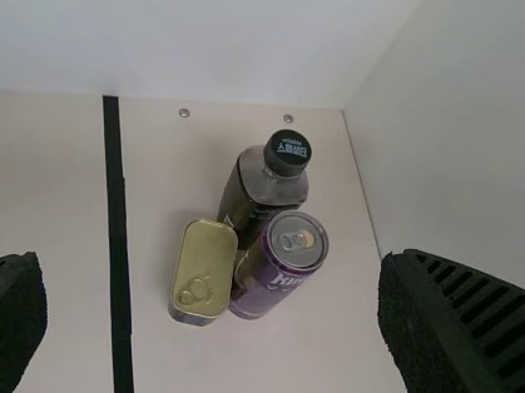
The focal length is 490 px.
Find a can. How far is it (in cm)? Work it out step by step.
Position in the image: (290, 252)
Endpoints: (251, 247), (299, 286)
Apparent size = √((299 − 251)² + (286 − 247)²) = 62 px
Physical size ≈ 5.2 cm
Distance = focal length × physical size / apparent size = 490 × 5.2 / 62 = 41.1 cm
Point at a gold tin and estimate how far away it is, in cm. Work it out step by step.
Position in the image: (203, 277)
Endpoints: (193, 324), (216, 223)
Apparent size = √((216 − 193)² + (324 − 223)²) = 104 px
Physical size ≈ 10.4 cm
Distance = focal length × physical size / apparent size = 490 × 10.4 / 104 = 49.0 cm
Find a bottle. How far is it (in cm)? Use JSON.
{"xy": [267, 184], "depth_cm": 44.7}
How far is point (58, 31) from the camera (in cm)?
50.1
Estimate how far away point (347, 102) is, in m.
0.677
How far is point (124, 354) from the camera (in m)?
0.476
